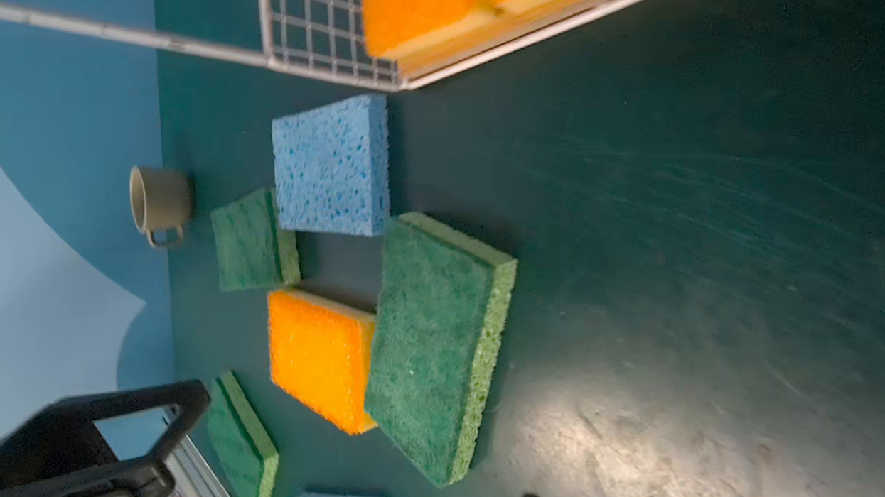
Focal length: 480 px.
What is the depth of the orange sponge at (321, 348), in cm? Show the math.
True size ≈ 7.6 cm
Opposite edges: (321, 298), (322, 417)
Size in the image = √((322 - 321)² + (417 - 298)²) = 119 px
Depth = focal length · true size / size in the image = 480 · 7.6 / 119 = 30.7 cm
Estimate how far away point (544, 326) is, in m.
0.21
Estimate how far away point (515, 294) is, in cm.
21.9
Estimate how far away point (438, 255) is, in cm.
22.3
